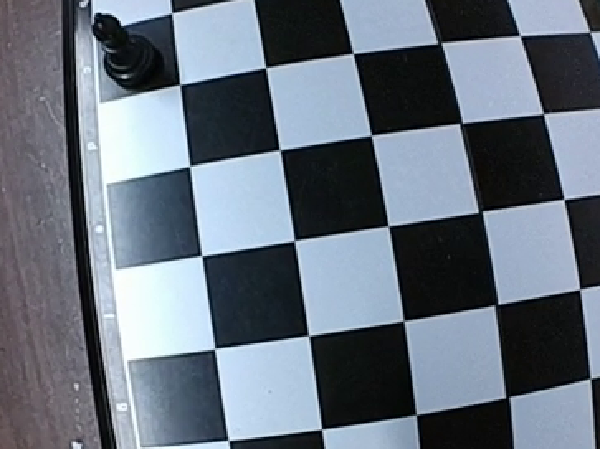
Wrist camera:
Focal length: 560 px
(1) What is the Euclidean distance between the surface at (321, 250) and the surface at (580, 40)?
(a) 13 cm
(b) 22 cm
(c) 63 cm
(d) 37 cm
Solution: a
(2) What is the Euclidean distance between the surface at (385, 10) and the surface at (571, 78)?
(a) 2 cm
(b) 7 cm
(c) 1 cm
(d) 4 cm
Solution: b
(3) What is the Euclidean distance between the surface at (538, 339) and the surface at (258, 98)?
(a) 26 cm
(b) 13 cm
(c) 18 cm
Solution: b
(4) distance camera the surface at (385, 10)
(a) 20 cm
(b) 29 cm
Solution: a
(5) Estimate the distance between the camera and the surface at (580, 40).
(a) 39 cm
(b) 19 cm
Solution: b
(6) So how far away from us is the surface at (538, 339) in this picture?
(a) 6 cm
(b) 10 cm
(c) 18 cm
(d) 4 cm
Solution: c
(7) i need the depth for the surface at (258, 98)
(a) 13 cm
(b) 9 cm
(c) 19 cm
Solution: c
